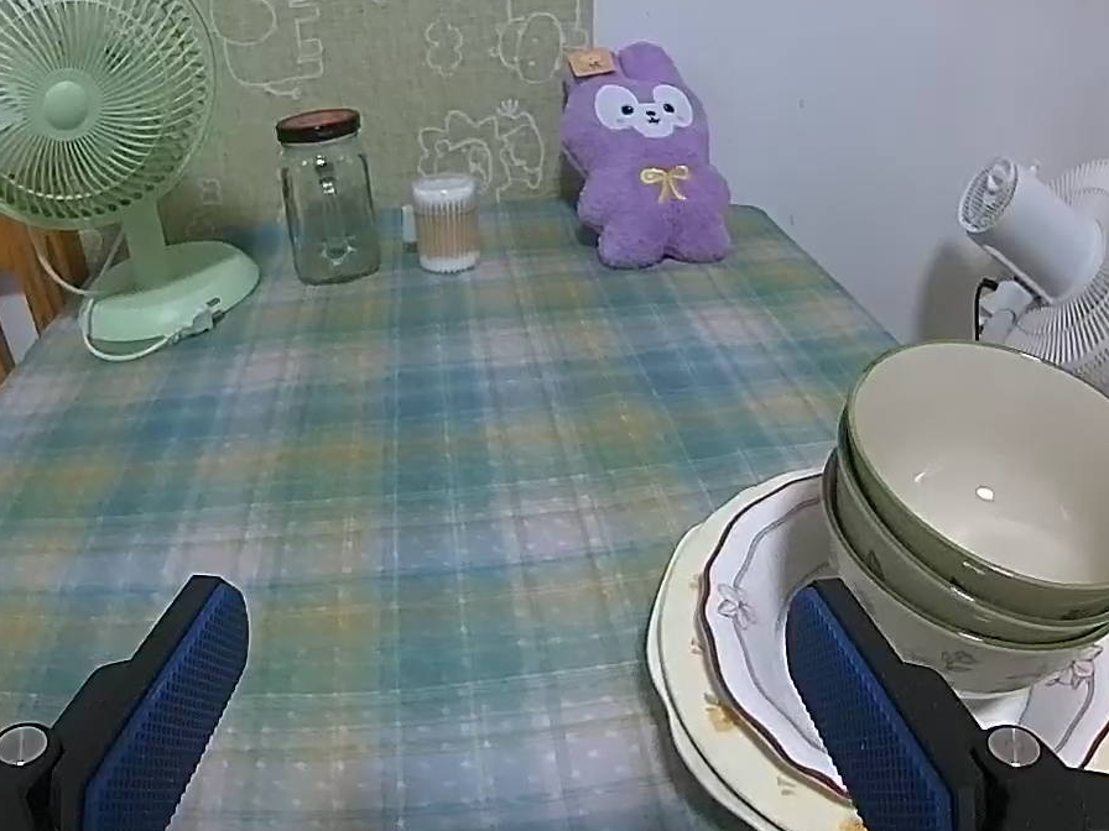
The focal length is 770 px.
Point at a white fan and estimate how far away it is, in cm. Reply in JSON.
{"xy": [1078, 264], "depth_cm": 64.3}
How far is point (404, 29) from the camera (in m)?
0.672
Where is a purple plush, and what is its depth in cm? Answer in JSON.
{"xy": [651, 165], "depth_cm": 63.4}
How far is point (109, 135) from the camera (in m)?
0.463
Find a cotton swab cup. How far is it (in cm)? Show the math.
Pixel: (447, 226)
Endpoints: (441, 176), (445, 273)
Span in pixels = √((445 − 441)² + (273 − 176)²) = 97 px
Real span ≈ 8.5 cm
Distance from the camera = focal length × real span ÷ span in pixels = 770 × 8.5 ÷ 97 = 67.5 cm
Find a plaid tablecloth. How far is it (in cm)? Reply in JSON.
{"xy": [397, 474], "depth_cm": 42.9}
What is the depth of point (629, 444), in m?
0.442
